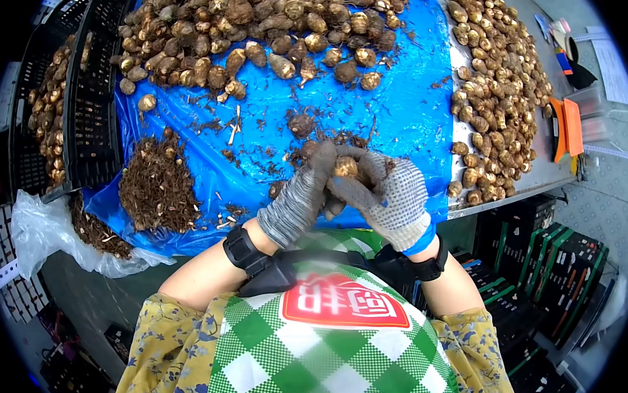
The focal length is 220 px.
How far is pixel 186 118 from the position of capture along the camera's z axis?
400 millimetres

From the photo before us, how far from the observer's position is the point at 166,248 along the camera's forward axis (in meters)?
0.409

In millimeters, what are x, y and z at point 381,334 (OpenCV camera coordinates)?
(61, 125, 165)

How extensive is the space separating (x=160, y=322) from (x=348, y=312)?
0.206m

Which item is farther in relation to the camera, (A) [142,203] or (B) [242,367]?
(A) [142,203]

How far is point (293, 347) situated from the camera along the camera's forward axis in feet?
0.521

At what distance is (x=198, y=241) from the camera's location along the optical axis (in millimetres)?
433

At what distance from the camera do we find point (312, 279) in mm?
236

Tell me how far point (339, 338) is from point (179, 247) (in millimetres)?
391

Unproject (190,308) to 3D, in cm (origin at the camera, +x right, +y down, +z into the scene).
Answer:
(-15.3, 13.8, 21.5)

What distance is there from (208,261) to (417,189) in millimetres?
257

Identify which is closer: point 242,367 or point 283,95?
point 242,367

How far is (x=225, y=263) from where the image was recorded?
0.772 ft

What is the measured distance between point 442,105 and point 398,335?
0.503m

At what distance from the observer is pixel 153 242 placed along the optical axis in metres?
0.417

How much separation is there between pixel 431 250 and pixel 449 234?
152.2 centimetres

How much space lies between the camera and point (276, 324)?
0.170m

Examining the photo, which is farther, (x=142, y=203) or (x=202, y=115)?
(x=202, y=115)

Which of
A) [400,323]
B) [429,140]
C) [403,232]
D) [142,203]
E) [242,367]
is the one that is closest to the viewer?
[242,367]

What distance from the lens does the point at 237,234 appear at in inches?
9.13

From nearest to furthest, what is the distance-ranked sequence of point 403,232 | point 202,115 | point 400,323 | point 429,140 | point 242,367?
point 242,367 < point 400,323 < point 403,232 < point 202,115 < point 429,140

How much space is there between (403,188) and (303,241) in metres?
0.185

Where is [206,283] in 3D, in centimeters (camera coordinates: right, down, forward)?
(-12.7, 10.2, 22.5)
